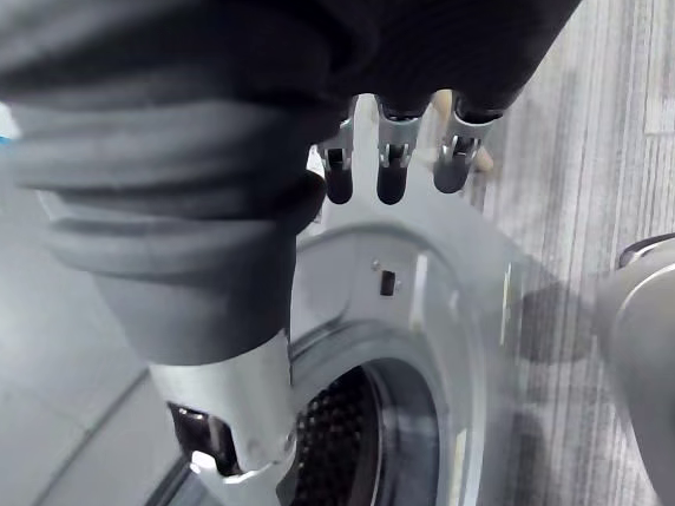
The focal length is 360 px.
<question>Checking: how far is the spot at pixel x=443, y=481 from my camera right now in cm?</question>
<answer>35.7</answer>
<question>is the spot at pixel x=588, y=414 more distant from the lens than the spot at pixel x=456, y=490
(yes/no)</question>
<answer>Yes</answer>
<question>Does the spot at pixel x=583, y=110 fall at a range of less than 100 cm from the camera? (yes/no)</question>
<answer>Yes</answer>
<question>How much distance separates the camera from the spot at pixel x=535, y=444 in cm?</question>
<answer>56.3</answer>
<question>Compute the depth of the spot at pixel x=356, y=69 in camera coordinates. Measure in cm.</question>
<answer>6.3</answer>
